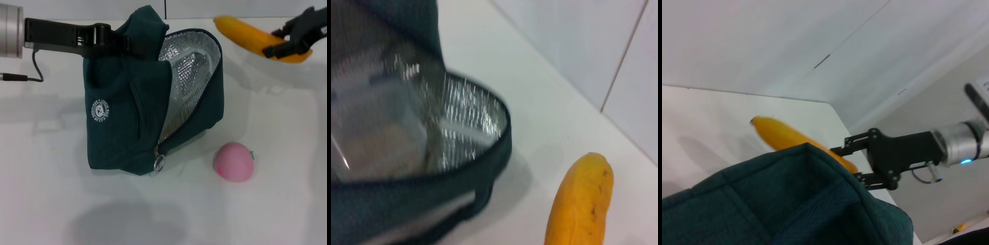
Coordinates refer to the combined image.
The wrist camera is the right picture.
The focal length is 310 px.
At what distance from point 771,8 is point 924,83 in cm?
101.7

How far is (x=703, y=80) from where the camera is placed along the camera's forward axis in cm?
47.0

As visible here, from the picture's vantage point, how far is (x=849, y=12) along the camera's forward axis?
0.51m

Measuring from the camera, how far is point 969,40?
107.7 cm

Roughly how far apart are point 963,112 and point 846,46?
36.72 inches

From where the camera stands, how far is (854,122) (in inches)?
50.33

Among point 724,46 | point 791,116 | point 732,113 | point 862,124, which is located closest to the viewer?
point 724,46

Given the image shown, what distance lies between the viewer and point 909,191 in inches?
56.01

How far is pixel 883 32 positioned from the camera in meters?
0.66

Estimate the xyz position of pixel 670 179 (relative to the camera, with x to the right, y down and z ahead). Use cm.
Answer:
(-16.8, 6.3, 34.9)

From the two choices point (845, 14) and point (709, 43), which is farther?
point (845, 14)

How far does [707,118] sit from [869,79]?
1.772 ft

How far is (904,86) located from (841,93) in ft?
1.35

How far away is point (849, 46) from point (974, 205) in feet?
3.46

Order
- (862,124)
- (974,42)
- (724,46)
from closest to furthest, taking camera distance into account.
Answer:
(724,46)
(974,42)
(862,124)

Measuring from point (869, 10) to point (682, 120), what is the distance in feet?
1.16

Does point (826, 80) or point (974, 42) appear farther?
point (974, 42)

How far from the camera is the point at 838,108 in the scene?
99.0 centimetres

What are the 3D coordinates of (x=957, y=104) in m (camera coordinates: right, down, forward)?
(0.587, -0.085, 1.362)

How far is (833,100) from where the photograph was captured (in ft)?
2.92

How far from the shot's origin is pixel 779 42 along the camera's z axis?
1.589 feet

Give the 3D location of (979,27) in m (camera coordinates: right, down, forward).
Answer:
(0.503, -0.310, 1.005)

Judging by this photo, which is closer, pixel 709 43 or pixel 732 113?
pixel 709 43
